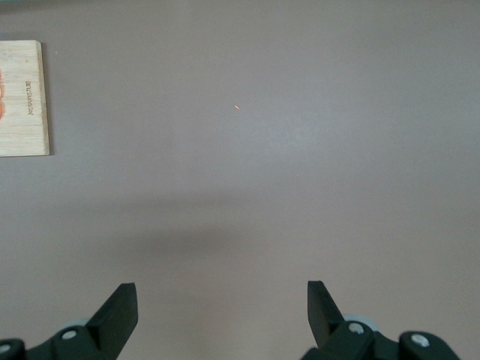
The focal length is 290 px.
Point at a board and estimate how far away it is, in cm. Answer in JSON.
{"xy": [24, 127], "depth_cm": 61.5}
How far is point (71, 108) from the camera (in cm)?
62.5
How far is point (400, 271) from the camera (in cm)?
64.6
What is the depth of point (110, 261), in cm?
65.0
